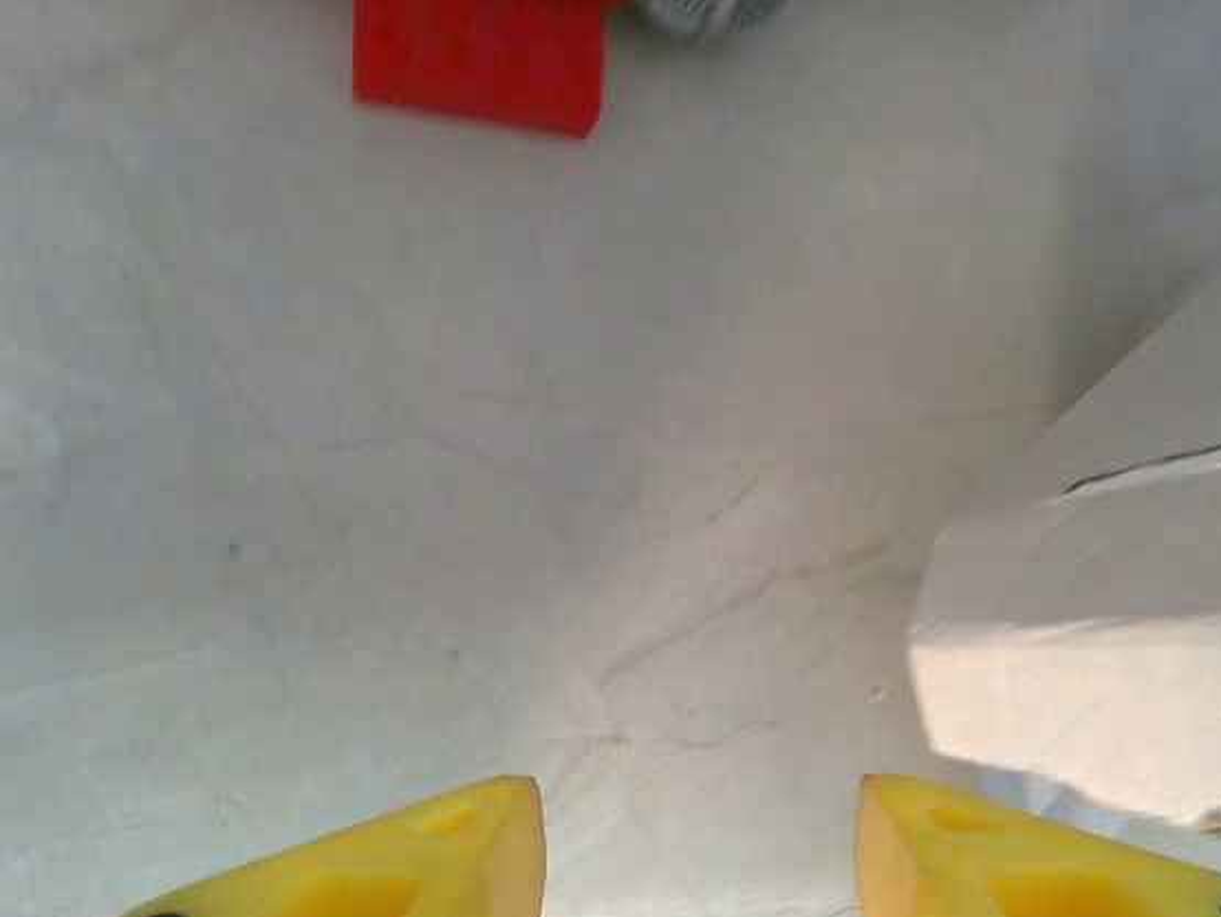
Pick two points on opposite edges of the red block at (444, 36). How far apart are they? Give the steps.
Physical size ≈ 6.3 cm
Edges: (356, 21), (603, 64)
Size in pixels = √((603 - 356)² + (64 - 21)²) = 251 px
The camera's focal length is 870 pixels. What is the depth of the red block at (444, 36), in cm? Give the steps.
Depth = focal length · physical size / size in pixels = 870 · 6.3 / 251 = 21.8 cm
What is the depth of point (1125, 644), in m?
0.159
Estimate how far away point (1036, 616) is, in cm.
18.6
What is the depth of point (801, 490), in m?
0.274
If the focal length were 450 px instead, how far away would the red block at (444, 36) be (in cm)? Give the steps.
Depth = focal length · physical size / size in pixels = 450 · 6.3 / 251 = 11.3 cm
